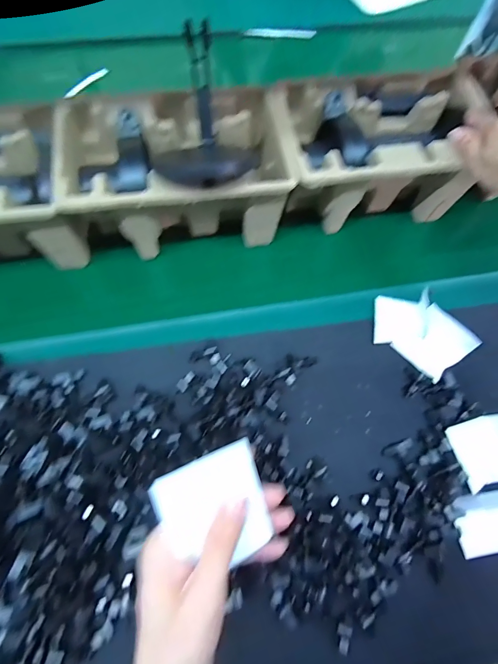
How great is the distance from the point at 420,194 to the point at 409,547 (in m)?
0.405

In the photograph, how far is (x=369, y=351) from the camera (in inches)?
14.82

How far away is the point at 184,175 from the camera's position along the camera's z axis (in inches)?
13.00

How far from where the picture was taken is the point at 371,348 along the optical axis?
37.7cm

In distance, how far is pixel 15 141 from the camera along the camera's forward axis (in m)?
0.347

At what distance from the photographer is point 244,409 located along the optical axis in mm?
331

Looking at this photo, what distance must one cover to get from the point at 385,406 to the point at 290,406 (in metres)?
0.098

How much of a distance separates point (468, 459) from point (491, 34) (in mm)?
569

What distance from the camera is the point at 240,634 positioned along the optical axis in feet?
0.942

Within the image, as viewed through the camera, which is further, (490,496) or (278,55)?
(278,55)

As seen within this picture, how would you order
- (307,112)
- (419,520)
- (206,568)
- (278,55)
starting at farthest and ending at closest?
(278,55)
(307,112)
(419,520)
(206,568)

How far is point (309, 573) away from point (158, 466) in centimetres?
15.2

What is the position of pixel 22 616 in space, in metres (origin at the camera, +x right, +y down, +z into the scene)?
(-0.166, 0.208, 0.257)

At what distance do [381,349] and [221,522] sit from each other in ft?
0.814

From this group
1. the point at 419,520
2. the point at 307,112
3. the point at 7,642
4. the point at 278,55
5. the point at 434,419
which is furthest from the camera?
the point at 278,55

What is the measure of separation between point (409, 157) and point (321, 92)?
0.123 metres

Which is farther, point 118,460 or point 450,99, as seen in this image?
point 450,99

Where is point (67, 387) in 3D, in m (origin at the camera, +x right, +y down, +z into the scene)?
(-0.174, 0.053, 0.338)

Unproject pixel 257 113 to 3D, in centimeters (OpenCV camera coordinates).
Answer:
(0.9, -24.1, 38.9)

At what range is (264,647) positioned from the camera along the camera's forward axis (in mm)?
287

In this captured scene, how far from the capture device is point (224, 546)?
0.207m

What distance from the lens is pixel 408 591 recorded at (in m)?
0.296
